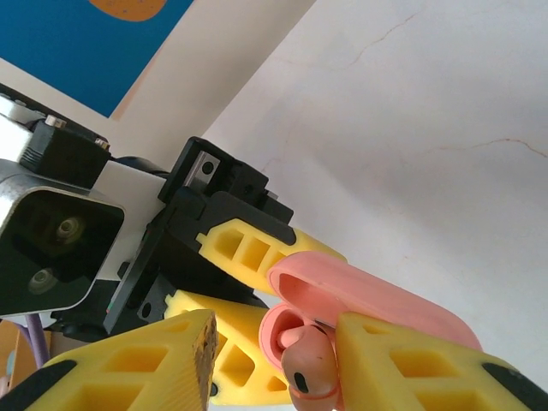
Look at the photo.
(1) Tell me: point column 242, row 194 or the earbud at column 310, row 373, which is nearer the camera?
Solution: The nearer one is the earbud at column 310, row 373.
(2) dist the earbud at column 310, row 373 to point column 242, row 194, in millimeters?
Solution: Roughly 99 millimeters.
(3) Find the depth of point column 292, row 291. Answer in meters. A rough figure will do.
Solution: 0.10 meters.
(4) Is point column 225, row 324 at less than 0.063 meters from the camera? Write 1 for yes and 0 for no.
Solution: 0
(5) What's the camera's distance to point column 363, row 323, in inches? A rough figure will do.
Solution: It's 3 inches away.
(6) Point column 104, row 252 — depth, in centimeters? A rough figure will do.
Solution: 12 centimeters from the camera.
